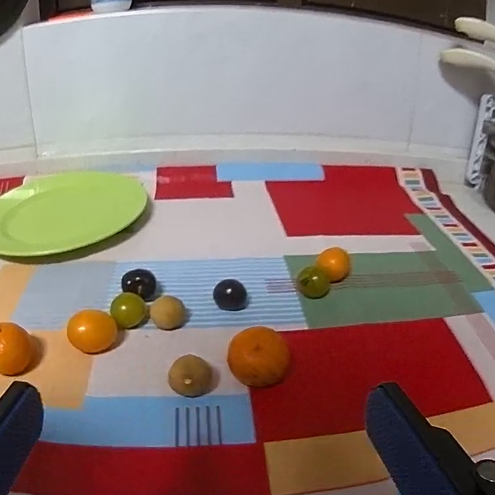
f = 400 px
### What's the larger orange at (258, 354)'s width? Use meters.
0.041 m

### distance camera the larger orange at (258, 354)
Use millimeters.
250 mm

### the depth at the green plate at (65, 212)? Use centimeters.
47.9 cm

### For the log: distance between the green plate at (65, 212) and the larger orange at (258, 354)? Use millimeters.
332 mm

